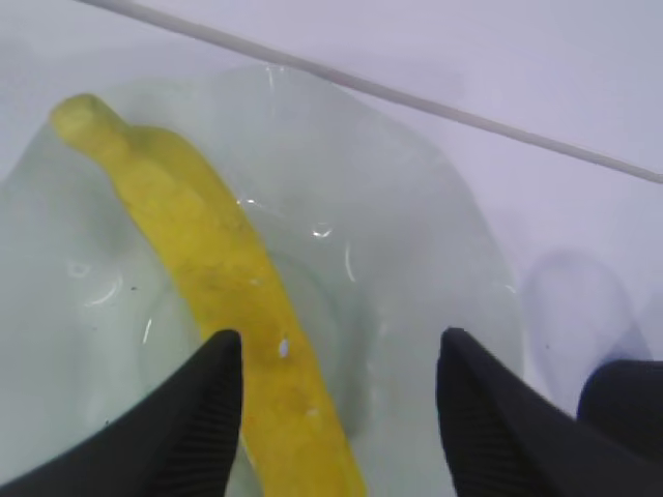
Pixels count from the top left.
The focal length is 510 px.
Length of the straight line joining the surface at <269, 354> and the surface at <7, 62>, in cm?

~16.0 centimetres

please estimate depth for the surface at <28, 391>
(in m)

~0.191 metres

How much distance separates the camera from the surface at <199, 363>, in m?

~0.099 metres

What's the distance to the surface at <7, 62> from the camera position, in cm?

~20.9 centimetres

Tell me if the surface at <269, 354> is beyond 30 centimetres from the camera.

no

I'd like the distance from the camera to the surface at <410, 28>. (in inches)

~11.5 inches

